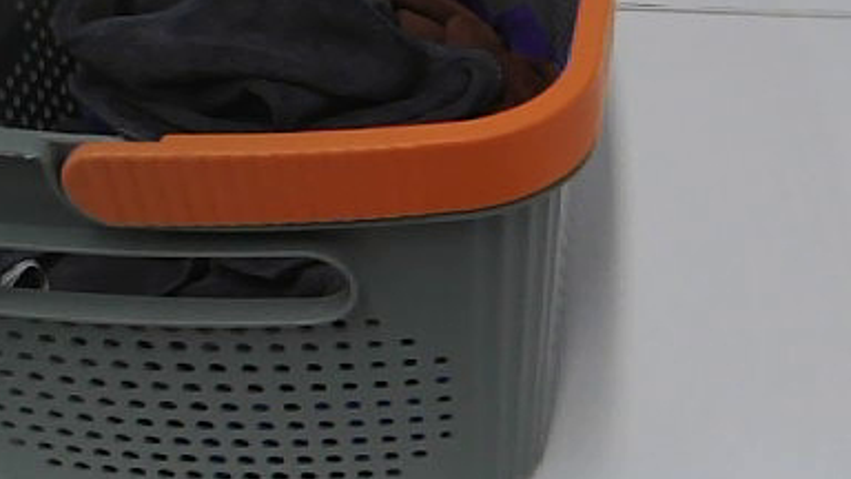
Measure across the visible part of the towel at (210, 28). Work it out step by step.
Real size ≈ 20.1 cm
Endpoints: (56, 37), (479, 13)
Apparent size = √((479 - 56)² + (37 - 13)²) = 424 px
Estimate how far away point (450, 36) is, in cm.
52.9
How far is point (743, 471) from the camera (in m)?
0.46
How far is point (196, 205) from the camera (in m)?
0.29
